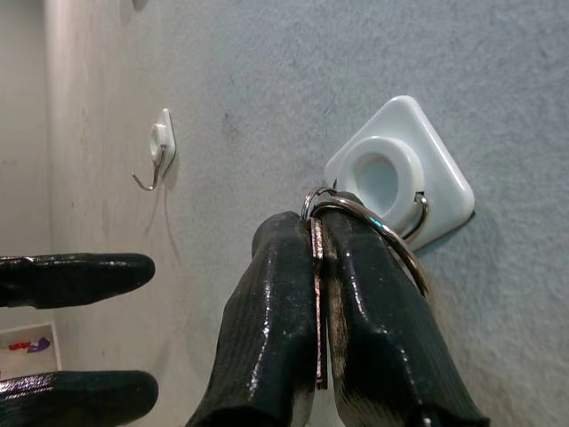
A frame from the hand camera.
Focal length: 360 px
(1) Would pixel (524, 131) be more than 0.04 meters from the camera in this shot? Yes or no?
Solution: yes
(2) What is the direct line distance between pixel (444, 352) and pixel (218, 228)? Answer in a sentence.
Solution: The segment joining pixel (444, 352) and pixel (218, 228) has a length of 0.155 meters.
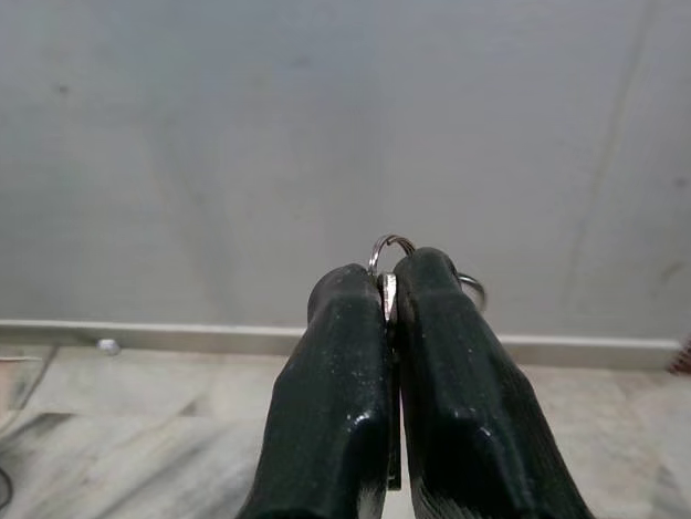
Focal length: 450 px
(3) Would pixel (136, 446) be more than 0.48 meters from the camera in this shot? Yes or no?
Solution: yes
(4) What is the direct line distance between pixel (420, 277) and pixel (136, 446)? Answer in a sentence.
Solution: The segment joining pixel (420, 277) and pixel (136, 446) has a length of 0.980 meters.
